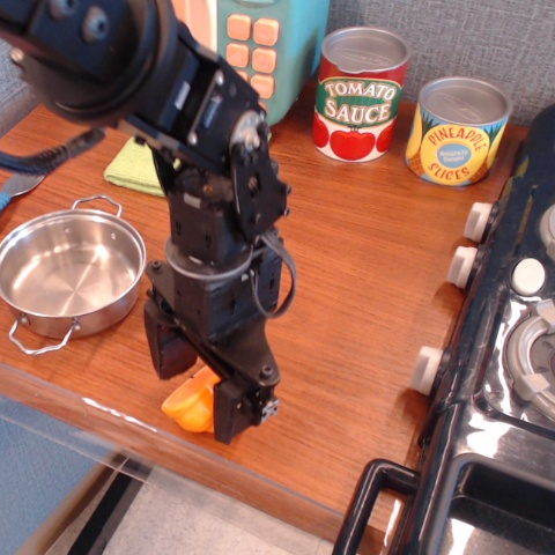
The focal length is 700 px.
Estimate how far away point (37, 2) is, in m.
0.16
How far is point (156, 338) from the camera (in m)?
0.38
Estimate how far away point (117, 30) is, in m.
0.18
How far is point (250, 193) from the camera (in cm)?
27.8
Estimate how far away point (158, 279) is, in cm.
36.7
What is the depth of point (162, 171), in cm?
29.6
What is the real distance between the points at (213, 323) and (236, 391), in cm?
3.5
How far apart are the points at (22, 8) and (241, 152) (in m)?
0.11
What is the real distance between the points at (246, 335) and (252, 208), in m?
0.08
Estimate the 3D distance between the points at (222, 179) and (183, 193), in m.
0.02
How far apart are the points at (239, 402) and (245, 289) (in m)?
0.05
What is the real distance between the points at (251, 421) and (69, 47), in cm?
24.4
